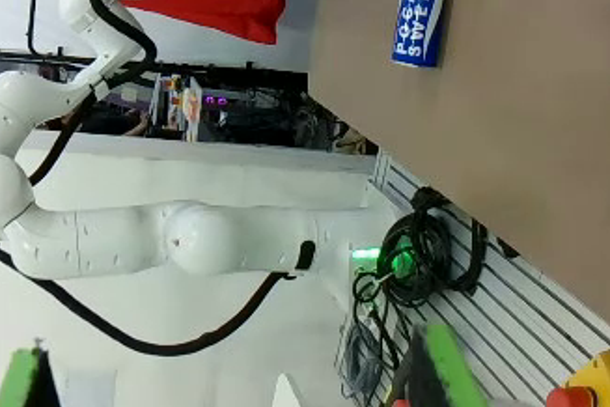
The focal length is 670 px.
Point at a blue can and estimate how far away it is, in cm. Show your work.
Location: (420, 12)
Endpoints: (400, 7), (445, 12)
Apparent size = sqrt((445 - 400)^2 + (12 - 7)^2) = 45 px
Physical size ≈ 5.3 cm
Depth = focal length * physical size / apparent size = 670 * 5.3 / 45 = 78.9 cm
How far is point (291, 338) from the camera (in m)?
2.105
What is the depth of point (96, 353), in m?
2.006
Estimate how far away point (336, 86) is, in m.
1.094
